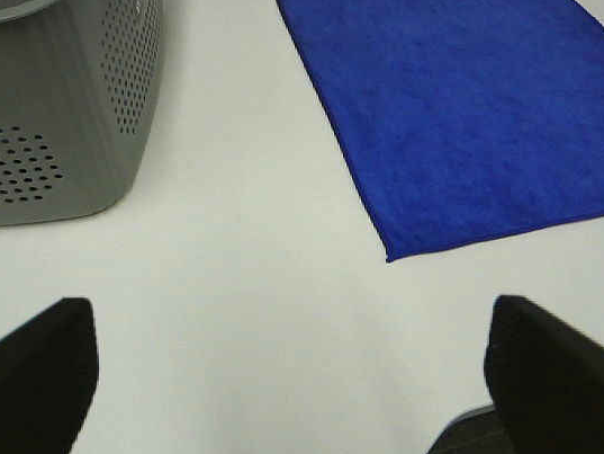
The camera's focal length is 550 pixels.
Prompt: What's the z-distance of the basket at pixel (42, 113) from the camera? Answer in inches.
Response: ~13.8 inches

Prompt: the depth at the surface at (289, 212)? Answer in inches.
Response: ~18.1 inches

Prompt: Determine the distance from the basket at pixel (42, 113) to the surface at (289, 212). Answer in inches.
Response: ~7.9 inches

